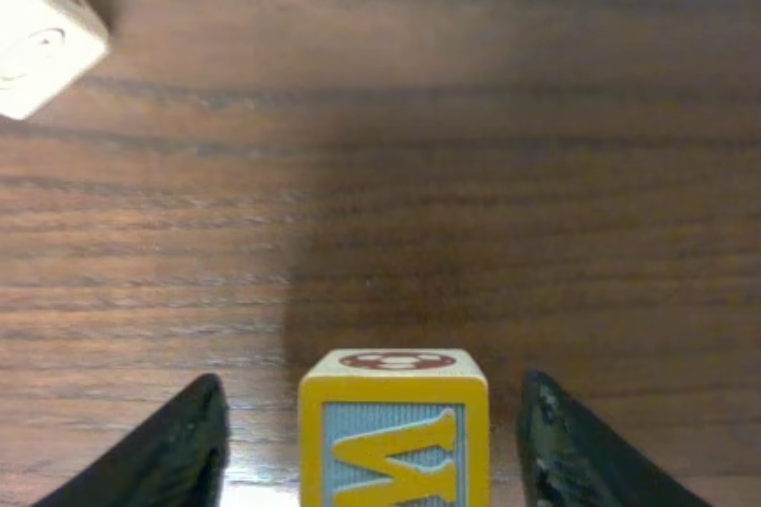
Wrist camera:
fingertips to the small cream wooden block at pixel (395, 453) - 1.1cm
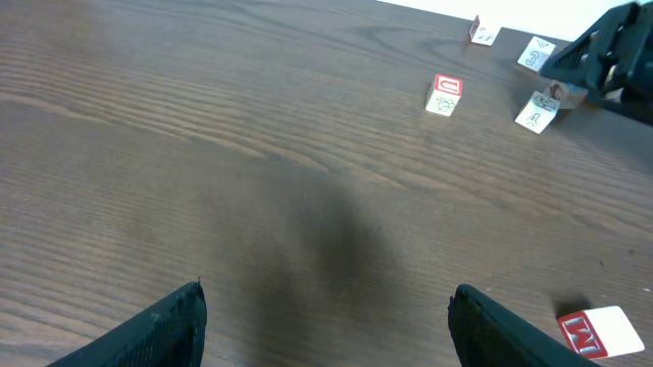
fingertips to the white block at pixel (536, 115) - 37.3cm
